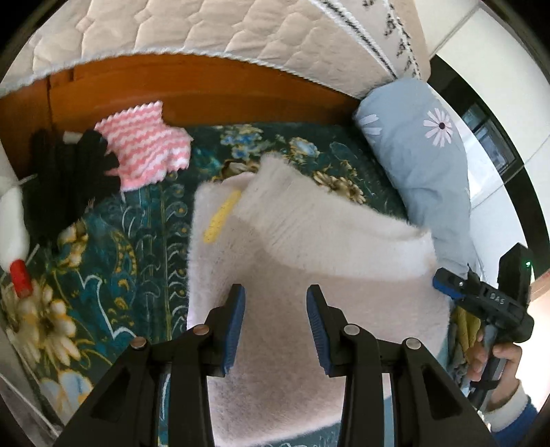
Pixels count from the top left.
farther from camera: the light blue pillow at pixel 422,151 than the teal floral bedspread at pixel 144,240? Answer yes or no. yes
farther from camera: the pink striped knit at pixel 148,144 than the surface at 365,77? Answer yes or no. no
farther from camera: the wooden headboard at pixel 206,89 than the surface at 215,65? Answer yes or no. yes
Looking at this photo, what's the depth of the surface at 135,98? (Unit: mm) ~203 mm
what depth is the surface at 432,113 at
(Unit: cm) ~42.5 cm
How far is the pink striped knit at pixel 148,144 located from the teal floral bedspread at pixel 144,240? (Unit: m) ~0.139 m
